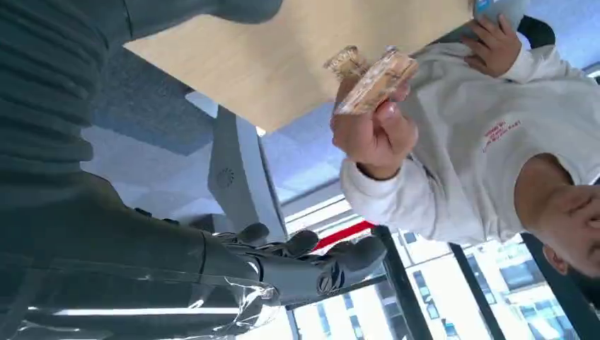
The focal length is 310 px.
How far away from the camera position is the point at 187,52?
15.81 inches

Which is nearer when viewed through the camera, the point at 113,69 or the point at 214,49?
the point at 214,49

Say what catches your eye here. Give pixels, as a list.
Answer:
- card [375, 84]

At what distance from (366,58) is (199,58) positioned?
274 millimetres

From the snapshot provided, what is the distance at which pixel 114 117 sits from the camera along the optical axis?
160.6 centimetres

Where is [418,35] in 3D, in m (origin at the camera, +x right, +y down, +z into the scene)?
(0.198, -0.231, 0.512)

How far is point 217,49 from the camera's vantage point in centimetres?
41.3

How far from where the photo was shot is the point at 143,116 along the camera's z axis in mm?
1673

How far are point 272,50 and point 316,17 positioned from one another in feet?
0.26

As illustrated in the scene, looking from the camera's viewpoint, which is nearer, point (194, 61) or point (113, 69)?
point (194, 61)

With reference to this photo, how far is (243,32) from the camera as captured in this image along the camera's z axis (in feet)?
1.32

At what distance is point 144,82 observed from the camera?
1.45m

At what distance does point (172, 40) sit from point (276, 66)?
0.16 m

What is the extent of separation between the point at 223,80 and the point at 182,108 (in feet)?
4.50

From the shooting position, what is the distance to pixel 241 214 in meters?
1.31

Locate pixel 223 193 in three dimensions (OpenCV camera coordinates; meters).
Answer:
(-0.344, 0.096, 1.375)

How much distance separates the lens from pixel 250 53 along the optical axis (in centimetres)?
43.7
